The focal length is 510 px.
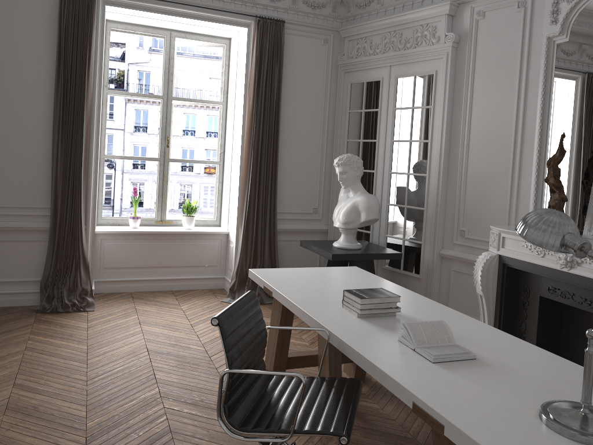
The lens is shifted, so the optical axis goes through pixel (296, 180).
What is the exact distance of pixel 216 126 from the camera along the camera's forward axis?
358 inches

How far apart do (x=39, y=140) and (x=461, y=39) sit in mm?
4155

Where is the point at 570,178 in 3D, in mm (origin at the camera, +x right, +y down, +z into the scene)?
(2055, -21, 3844)

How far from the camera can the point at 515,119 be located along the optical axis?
14.2ft

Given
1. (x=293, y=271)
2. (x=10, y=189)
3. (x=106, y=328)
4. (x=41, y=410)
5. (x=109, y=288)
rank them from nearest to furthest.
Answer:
(x=41, y=410) → (x=293, y=271) → (x=106, y=328) → (x=10, y=189) → (x=109, y=288)

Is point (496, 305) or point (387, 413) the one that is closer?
point (387, 413)

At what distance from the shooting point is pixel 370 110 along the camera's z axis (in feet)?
18.4

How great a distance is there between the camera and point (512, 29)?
14.4 feet

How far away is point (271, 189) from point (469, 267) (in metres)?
2.29

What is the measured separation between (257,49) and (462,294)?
10.8 feet

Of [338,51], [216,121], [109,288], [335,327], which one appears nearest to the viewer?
[335,327]

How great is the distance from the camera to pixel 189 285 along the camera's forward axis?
19.5 ft

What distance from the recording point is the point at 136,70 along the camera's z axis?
340 inches

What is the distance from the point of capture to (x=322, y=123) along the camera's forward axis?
607 cm

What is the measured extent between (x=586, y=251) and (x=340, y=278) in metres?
2.09

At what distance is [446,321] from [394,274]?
8.37 feet

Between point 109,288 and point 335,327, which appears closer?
point 335,327

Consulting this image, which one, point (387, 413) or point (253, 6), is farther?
point (253, 6)

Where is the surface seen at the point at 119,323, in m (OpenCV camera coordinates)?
(-1.60, 1.29, 4.64)

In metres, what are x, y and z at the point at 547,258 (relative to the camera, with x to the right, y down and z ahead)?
(1.74, 0.54, 3.55)

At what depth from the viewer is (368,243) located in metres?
5.36

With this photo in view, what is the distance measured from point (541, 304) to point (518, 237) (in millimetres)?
511

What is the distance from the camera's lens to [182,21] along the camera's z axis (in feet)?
18.7
